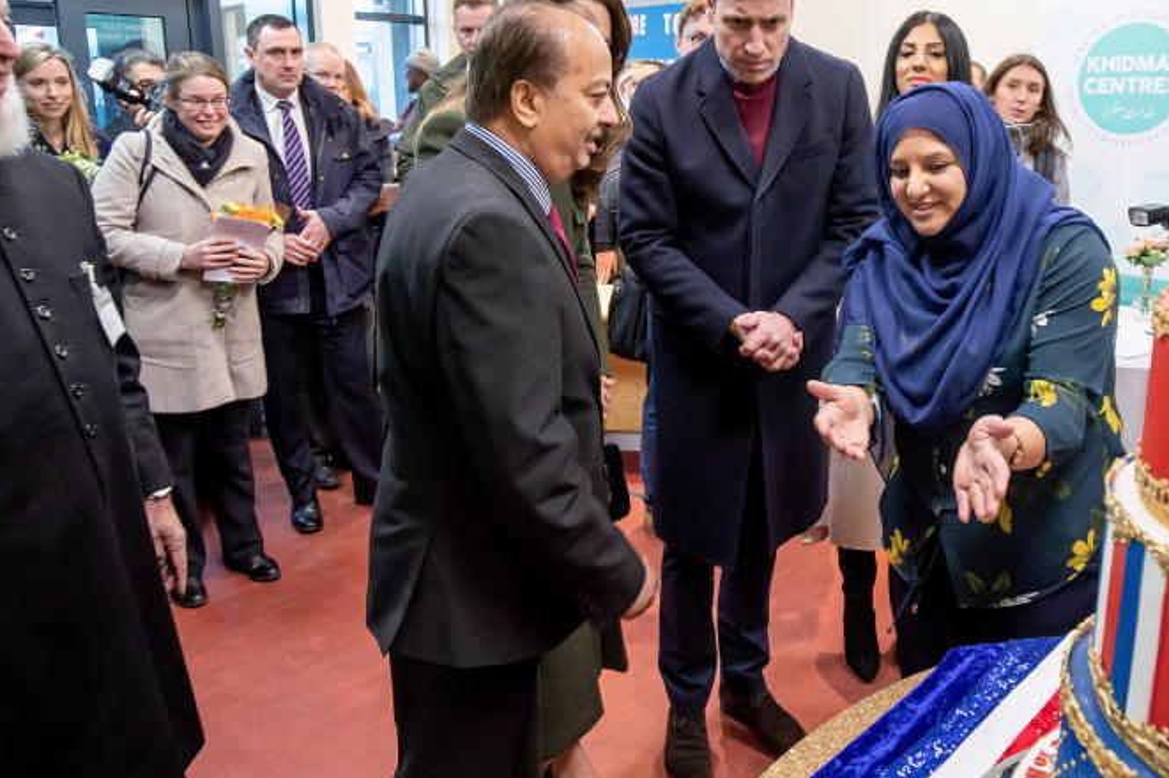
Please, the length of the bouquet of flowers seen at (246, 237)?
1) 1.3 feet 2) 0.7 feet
1
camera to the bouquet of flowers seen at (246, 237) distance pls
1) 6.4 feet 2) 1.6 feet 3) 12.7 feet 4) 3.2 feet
3
